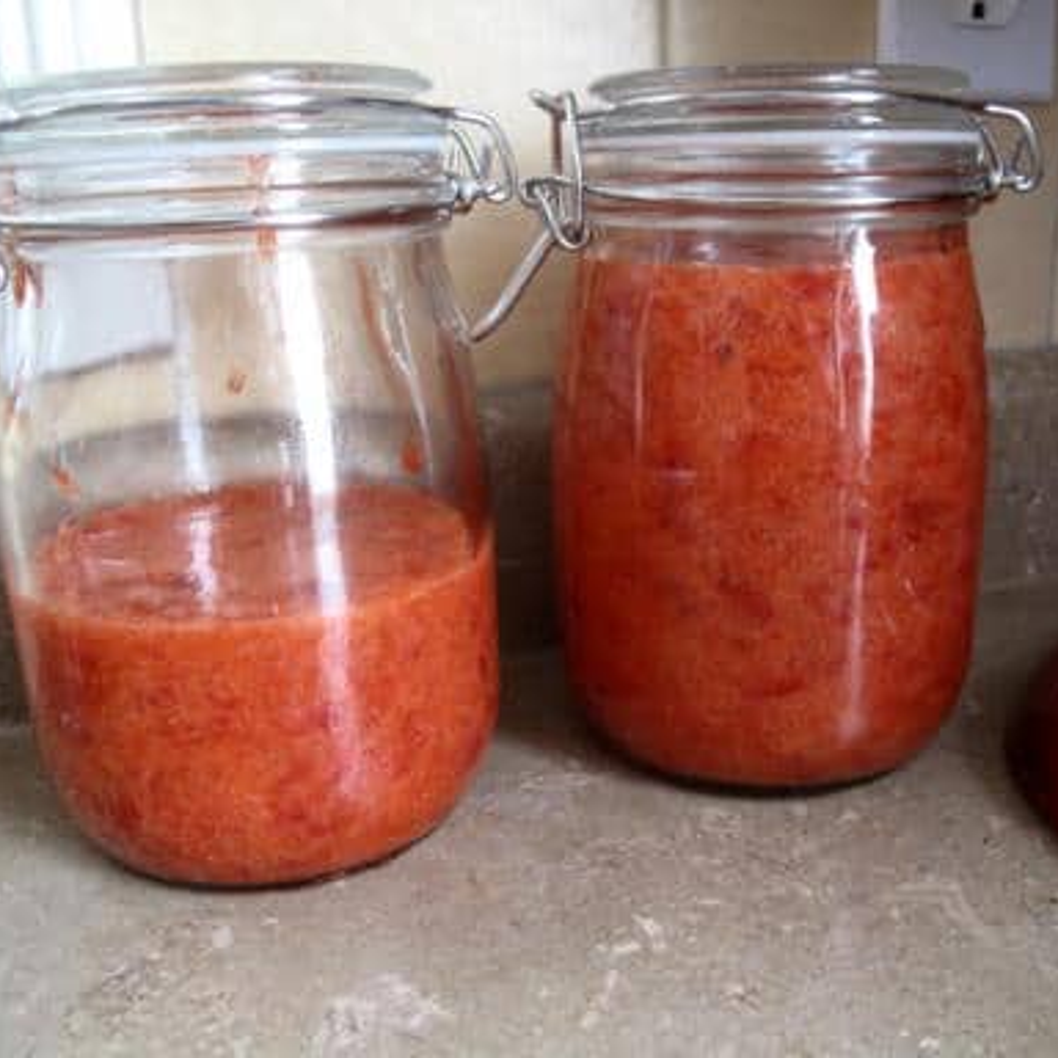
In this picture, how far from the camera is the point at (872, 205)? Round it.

Estimated at 0.46 meters.

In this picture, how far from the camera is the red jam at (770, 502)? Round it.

Estimated at 0.46 meters.

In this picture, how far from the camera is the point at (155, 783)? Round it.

Estimated at 0.44 meters.

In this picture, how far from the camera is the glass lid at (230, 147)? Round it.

Estimated at 0.42 meters.

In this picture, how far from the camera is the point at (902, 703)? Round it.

Estimated at 0.48 meters.

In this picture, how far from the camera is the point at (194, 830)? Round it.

Estimated at 0.44 meters.

